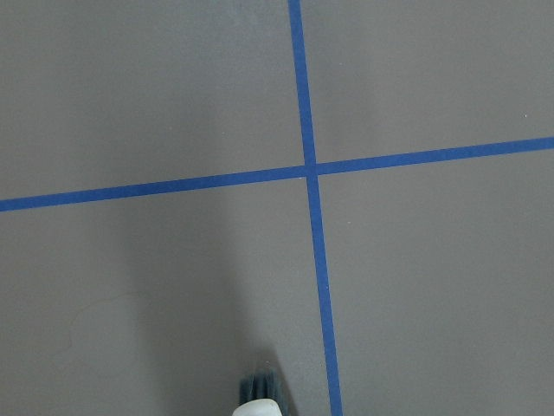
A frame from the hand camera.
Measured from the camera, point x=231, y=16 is 13.2 inches away.
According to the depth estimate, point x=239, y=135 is 13.5 inches from the camera.
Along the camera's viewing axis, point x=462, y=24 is 13.1 inches out.
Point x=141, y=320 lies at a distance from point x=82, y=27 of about 10.1 inches.
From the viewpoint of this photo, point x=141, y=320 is 13.9 inches away.
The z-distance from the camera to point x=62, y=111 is 13.5 inches.
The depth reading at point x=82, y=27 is 13.3 inches.
